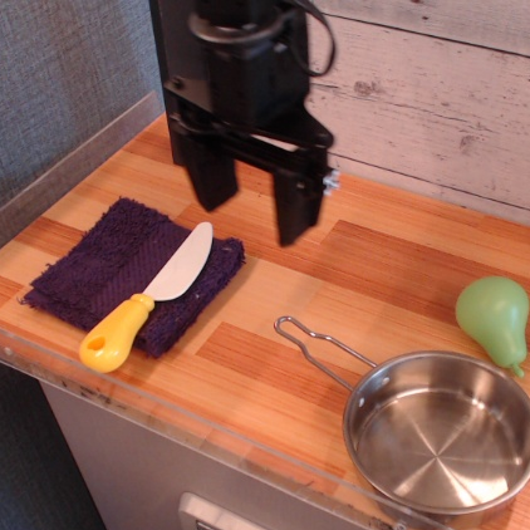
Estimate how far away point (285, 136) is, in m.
0.350
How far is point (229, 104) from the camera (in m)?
0.356
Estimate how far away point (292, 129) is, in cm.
35.4
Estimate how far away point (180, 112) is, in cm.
39.6
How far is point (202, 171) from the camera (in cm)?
40.1
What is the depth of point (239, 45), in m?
0.324
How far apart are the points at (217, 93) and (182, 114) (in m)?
0.043
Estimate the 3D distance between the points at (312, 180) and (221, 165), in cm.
7.2
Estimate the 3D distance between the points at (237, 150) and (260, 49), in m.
0.060
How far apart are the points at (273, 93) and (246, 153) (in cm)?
3.6
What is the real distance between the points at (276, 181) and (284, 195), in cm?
0.8
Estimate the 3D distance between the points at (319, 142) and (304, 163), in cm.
1.6
